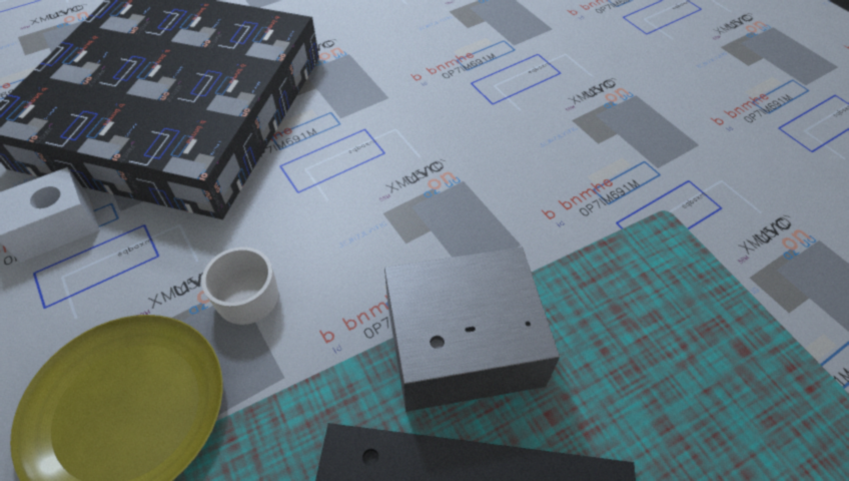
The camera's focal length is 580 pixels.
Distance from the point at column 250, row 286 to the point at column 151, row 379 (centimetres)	10.0
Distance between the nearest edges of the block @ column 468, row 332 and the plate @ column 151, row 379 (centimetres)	12.7
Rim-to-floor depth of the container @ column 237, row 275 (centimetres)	2.7
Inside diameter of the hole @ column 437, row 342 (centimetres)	1.0
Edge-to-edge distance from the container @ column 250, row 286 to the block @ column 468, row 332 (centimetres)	8.9
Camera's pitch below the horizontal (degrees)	55
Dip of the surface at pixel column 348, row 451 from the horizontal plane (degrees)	0
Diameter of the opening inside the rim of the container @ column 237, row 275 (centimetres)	4.8
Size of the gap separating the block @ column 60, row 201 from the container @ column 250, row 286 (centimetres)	13.1
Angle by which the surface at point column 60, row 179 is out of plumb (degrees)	90
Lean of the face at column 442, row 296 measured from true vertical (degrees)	90
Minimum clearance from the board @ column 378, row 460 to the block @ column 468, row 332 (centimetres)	1.7
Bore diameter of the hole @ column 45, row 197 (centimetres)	2.4
